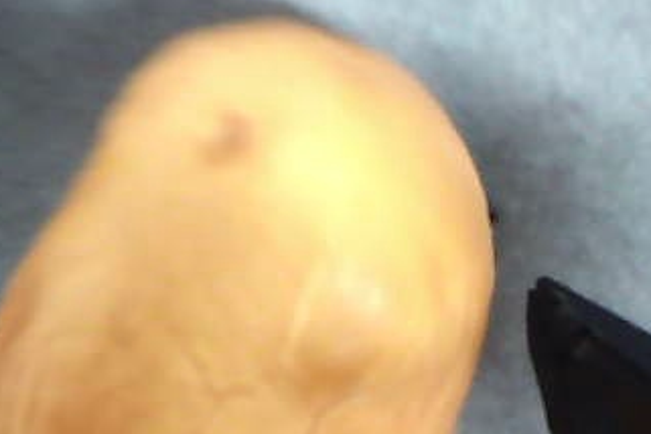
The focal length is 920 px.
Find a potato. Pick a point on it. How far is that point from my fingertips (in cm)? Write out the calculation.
Where the fingertips would meet: at (260, 313), depth ≈ 13.3 cm
Potato: at (228, 327), depth ≈ 9.5 cm
Forward = object depth - fingertip depth = 9.5 - 13.3 = -3.8 cm
Right of the fingertips ≈ -0.3 cm
Down from the fingertips ≈ -0.6 cm
Total distance = √(forward² + right² + down²) = √((-3.8)² + (-0.3)² + (-0.6)²) = 3.9 cm
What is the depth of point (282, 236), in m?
0.099
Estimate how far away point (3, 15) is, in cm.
16.0
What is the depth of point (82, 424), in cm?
9.2
